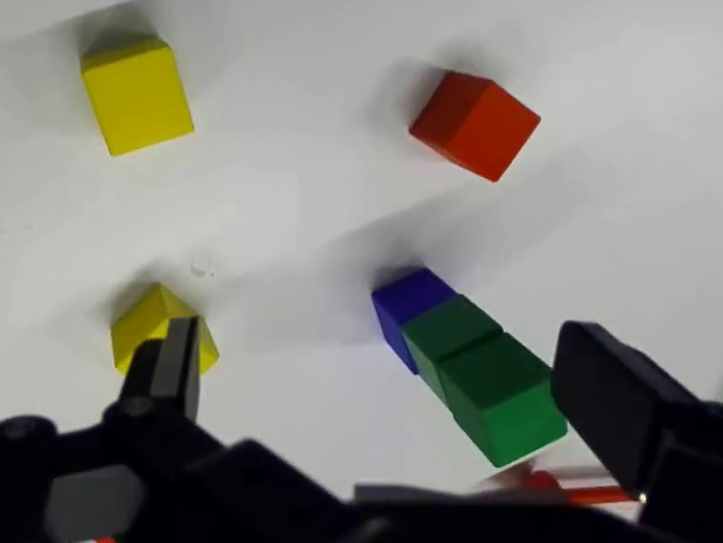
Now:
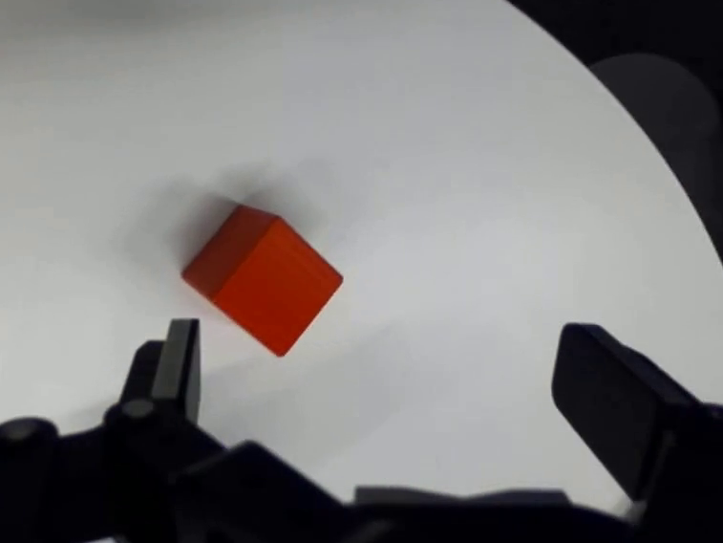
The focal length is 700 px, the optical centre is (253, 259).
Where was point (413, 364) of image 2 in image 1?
[590, 174]
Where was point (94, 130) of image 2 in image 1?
[343, 33]
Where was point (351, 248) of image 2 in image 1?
[539, 89]
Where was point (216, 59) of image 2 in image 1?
out of view
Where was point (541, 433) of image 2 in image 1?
[701, 217]
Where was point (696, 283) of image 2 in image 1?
out of view
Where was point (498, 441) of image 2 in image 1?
[663, 227]
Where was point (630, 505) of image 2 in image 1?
out of view
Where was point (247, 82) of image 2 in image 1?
out of view
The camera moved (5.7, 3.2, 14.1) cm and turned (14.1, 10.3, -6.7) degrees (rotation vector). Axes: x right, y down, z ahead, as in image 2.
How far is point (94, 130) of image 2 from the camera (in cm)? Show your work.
Match in image 1: (343, 33)
Lens distortion: small
Without the rotation = (343, 33) rotated by (-14.1, -10.3, 6.7) degrees = (230, 218)
Parallax in x = 230 − 94 = 136 px
Pixels from centre = 230 − 253 = -23 px
Depth = (focal length × move right − pixels from centre × move ahead) ÷ parallax = (700 × 5.7 − (-23) × 14.1) ÷ 136 = (3990 − (-324.3)) ÷ 136 = 4314.3 ÷ 136 = 31.7 cm
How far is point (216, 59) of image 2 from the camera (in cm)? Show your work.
Match in image 1: out of view, so can't triangulate
Depth by eye ≈ 33.3 cm
